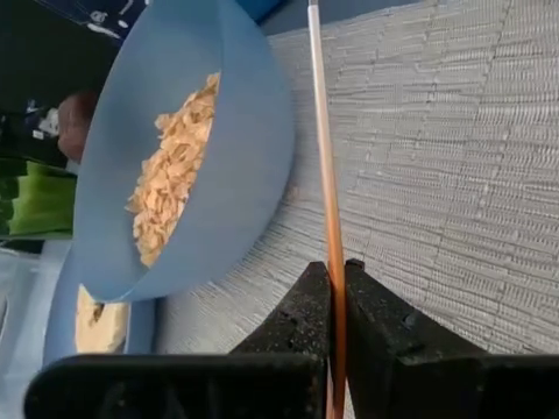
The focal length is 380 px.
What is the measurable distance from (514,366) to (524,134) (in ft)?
0.362

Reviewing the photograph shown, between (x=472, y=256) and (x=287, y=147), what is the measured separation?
9.0 centimetres

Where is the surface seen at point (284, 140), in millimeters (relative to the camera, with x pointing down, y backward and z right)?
(-31, -170, 2)

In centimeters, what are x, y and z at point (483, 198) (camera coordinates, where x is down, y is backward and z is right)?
(-0.4, -12.5, 6.9)

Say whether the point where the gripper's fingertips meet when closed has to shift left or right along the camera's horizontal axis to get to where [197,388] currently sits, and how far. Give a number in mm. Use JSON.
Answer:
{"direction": "left", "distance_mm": 22}

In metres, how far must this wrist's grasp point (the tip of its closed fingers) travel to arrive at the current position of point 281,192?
0.073

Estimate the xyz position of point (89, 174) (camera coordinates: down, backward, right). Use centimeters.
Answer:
(-2.3, -24.4, -12.1)

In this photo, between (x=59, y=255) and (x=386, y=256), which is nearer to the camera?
(x=386, y=256)

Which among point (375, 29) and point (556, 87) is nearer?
point (556, 87)

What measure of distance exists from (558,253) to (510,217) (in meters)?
0.017

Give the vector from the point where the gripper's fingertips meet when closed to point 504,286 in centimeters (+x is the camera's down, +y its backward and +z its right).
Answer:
(0.5, -0.6, 5.6)

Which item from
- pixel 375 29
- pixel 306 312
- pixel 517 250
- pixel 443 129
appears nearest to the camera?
pixel 306 312

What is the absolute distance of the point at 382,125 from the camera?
0.531 feet

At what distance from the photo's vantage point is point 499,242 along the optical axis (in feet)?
0.389

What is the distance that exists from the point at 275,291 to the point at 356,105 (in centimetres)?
9.9

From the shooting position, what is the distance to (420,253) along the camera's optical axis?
13.8cm

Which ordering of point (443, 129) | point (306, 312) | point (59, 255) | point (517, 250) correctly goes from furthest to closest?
point (59, 255) > point (443, 129) > point (517, 250) > point (306, 312)

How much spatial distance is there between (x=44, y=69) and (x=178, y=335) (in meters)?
0.294

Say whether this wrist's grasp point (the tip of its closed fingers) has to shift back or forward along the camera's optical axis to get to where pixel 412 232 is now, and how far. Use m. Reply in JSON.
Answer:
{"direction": "forward", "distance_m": 0.033}

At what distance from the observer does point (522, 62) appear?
124 millimetres

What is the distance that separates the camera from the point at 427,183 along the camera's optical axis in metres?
0.141

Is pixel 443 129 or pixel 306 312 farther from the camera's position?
pixel 443 129

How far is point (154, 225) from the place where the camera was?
0.213m

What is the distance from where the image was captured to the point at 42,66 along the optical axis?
0.365 metres

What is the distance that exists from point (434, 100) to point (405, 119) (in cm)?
1.3

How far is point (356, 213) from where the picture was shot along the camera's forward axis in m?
0.163

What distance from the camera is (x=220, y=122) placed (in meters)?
0.135
